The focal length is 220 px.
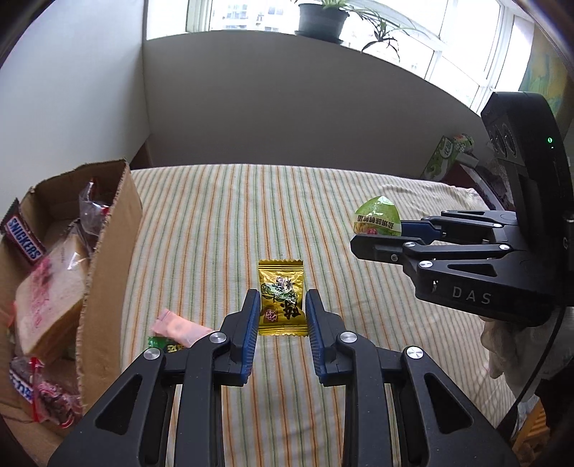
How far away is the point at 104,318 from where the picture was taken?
0.100m

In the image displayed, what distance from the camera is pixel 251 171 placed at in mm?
263

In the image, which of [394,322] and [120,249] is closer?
[120,249]

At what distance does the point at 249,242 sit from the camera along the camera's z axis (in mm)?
199

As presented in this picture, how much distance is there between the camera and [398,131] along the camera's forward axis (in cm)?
66.6

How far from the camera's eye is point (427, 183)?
0.335m

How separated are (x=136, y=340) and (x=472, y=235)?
0.846 ft

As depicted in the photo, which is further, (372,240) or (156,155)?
(156,155)

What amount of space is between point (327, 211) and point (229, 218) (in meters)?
0.106

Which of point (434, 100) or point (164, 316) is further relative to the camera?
point (434, 100)

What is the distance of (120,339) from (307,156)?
0.731 meters

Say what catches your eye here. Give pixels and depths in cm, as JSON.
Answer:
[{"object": "cardboard box", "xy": [108, 252], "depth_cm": 11.5}, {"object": "small green candy", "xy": [158, 341], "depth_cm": 12.7}, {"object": "striped cloth", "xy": [215, 223], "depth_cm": 20.5}, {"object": "yellow candy packet", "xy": [282, 293], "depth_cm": 11.8}, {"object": "pink wrapped candy", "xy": [179, 329], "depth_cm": 13.5}, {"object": "green carton", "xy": [445, 156], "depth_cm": 68.9}]

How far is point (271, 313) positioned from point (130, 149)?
582 mm

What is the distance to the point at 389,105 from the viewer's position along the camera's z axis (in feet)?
1.904

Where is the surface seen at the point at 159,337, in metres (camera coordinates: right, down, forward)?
(-0.088, 0.071, 0.129)

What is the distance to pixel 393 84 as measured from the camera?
51.9 cm

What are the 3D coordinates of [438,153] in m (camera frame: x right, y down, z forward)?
(0.665, -0.367, 0.720)

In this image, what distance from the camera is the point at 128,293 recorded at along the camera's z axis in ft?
0.483
